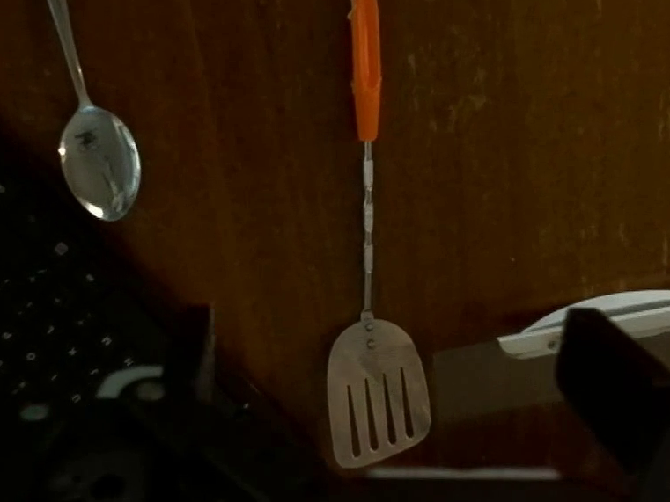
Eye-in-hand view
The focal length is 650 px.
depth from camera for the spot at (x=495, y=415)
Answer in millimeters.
About 453mm
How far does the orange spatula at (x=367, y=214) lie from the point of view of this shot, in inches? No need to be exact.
About 16in
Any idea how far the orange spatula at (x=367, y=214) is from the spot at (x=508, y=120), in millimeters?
About 107mm
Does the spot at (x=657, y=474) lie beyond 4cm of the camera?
Yes
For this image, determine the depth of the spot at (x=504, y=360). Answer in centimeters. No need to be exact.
About 43cm
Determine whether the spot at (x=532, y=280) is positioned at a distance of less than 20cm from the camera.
No
